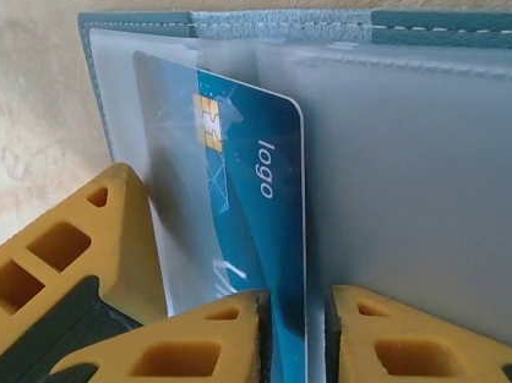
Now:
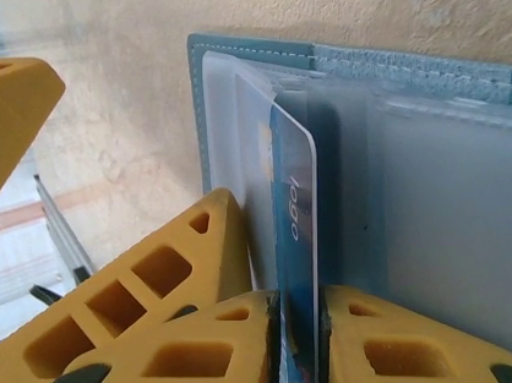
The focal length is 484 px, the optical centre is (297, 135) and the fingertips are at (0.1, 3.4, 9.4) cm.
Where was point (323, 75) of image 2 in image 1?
[207, 40]
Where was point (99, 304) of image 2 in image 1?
out of view
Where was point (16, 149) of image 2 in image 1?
out of view
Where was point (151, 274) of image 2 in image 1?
[48, 251]
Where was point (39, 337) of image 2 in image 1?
out of view
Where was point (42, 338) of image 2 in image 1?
out of view
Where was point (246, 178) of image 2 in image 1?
[151, 152]
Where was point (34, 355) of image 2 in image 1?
out of view
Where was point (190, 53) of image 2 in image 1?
[81, 32]
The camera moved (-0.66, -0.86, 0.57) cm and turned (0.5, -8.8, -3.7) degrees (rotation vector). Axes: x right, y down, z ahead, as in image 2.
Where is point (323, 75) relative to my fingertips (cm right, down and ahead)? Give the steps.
Same point in image 1: (207, 40)
Lens distortion: small
Without the rotation = (207, 40) rotated by (-0.5, 8.8, 3.7) degrees = (288, 43)
Parallax in x = 288 − 323 = -35 px
Pixels from centre = 288 − 297 = -9 px
Depth = (focal length × move right − pixels from centre × move ahead) / parallax = (484 × (-0.66) − (-9) × 0.57) / (-35) = (-319.44 − (-5.13)) / (-35) = -314.31 / (-35) = 9.0 cm
Right of the camera = (x − centre x) × depth / focal length = (323 − 297) × 9.0 / 484 = 0.5 cm
Down from the camera = (y − centre y) × depth / focal length = (75 − 135) × 9.0 / 484 = -1.1 cm
Offset = (right, down, depth) − fingertips = (0.5, -1.1, 9.0) − (0.1, 3.4, 9.4) = (0.4, -4.5, -0.4) cm
Would the fingertips close on that exact spot? no
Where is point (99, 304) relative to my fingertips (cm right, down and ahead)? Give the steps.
Same point in image 1: out of view, so can't triangulate
Depth by eye ≈ 9.6 cm
Right of the camera = (x − centre x) × depth / focal length = (99 − 297) × 9.6 / 484 = -3.9 cm
Down from the camera = (y − centre y) × depth / focal length = (304 − 135) × 9.6 / 484 = 3.4 cm
Offset = (right, down, depth) − fingertips = (-3.9, 3.4, 9.6) − (0.1, 3.4, 9.4) = (-4.0, 0.0, 0.2) cm
Would the fingertips close on that exact spot? maybe
